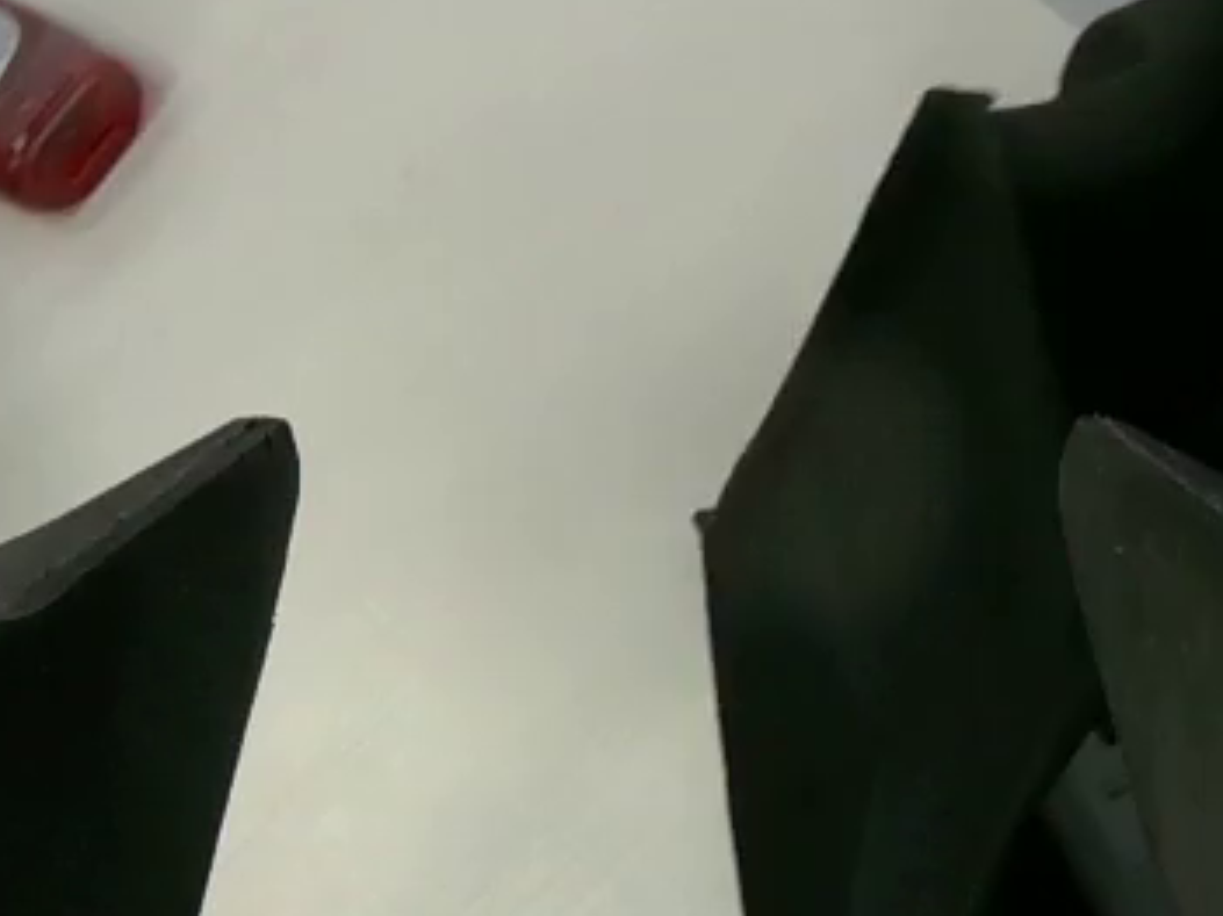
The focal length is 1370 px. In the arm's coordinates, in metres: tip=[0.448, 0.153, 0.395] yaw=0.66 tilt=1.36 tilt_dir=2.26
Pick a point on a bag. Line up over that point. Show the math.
Bag: pixel (1200, 468)
Where the gripper would land: (798, 815)
Error right in the image ≈ 0.050 m
Error up in the image ≈ -0.011 m (as if seen from straight overhead; perspective puts the point's pixel above the landing spot)
Image right, in the arm's axes = (cos(yaw), sin(yaw)) = (cos(0.66), sin(0.66)) = (0.790, 0.613)
Image up, in the arm's axes = (-sin(yaw), cos(yaw)) = (-0.613, 0.790)
Move = error right × image right + error up × image up = 0.050 × (0.790, 0.613) + (-0.011) × (-0.613, 0.790) = (0.046, 0.022) m
Goal = tip + move = (0.448, 0.153) + (0.046, 0.022) = (0.494, 0.175) m
Distance to move = √(0.046² + 0.022²) = 0.051 m
Lined up before the move (within 0.02 m)? 0.051 ≥ 0.02, so no
